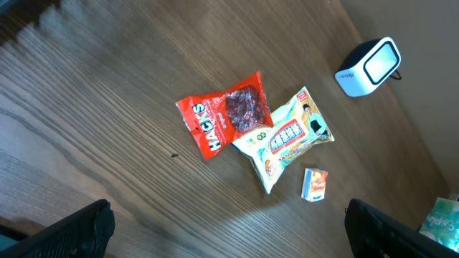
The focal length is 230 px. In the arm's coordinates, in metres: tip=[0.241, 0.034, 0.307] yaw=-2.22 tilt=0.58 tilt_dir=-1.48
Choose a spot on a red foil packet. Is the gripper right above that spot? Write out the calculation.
Red foil packet: at (222, 114)
Where the gripper would land: (144, 135)
Offset right in the picture: about 0.128 m
Offset up in the picture: about 0.036 m
Picture right, in the arm's axes = (cos(yaw), sin(yaw)) = (cos(-2.22), sin(-2.22)) = (-0.605, -0.797)
Picture up, in the arm's axes = (-sin(yaw), cos(yaw)) = (0.797, -0.605)
Move = offset right * picture right + offset up * picture up = 0.128 * (-0.605, -0.797) + 0.036 * (0.797, -0.605) = (-0.049, -0.124) m
New position = tip + move = (0.241, 0.034) + (-0.049, -0.124) = (0.192, -0.090) m
Length of the move = sqrt((-0.049)^2 + (-0.124)^2) = 0.133 m
Lined up (within 0.02 m)? 0.133 >= 0.02, so no
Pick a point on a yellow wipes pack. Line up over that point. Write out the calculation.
Yellow wipes pack: at (273, 145)
Where the gripper would land: (144, 135)
Offset right in the picture: about 0.244 m
Offset up in the picture: about -0.027 m
Picture right, in the arm's axes = (cos(yaw), sin(yaw)) = (cos(-2.22), sin(-2.22)) = (-0.605, -0.797)
Picture up, in the arm's axes = (-sin(yaw), cos(yaw)) = (0.797, -0.605)
Move = offset right * picture right + offset up * picture up = 0.244 * (-0.605, -0.797) + (-0.027) * (0.797, -0.605) = (-0.169, -0.178) m
New position = tip + move = (0.241, 0.034) + (-0.169, -0.178) = (0.072, -0.144) m
Length of the move = sqrt((-0.169)^2 + (-0.178)^2) = 0.245 m
Already lined up (within 0.02 m)? 0.245 >= 0.02, so no
